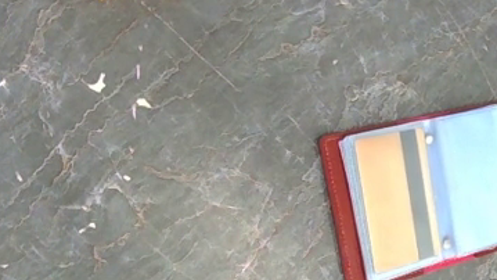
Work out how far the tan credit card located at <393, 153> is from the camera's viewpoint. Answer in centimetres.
About 38.6 cm.
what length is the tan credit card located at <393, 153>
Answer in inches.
About 3.4 in.
